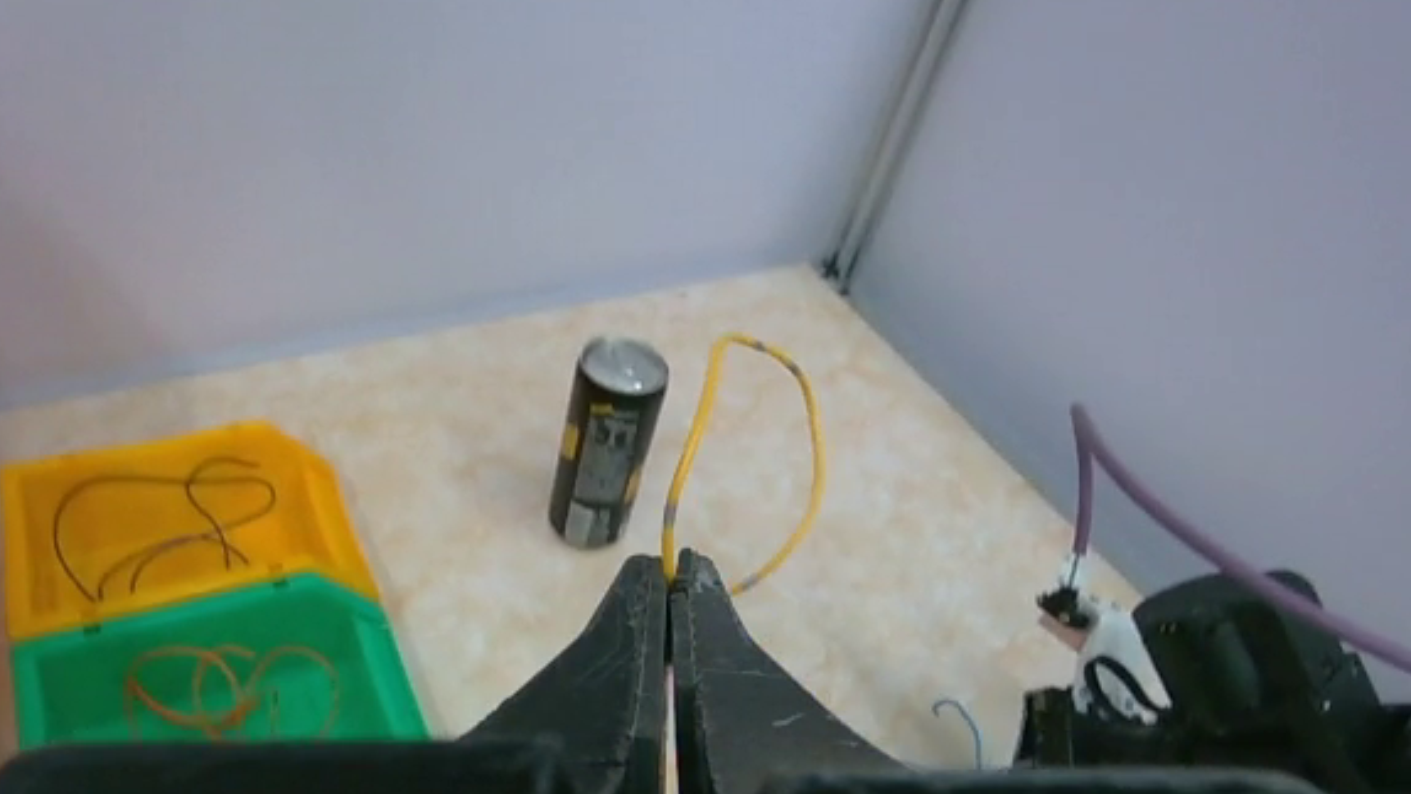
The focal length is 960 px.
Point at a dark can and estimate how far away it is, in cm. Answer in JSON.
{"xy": [605, 443], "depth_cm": 59.4}
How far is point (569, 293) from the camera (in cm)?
87.0
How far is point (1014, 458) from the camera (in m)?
0.865
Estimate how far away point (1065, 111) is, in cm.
78.5
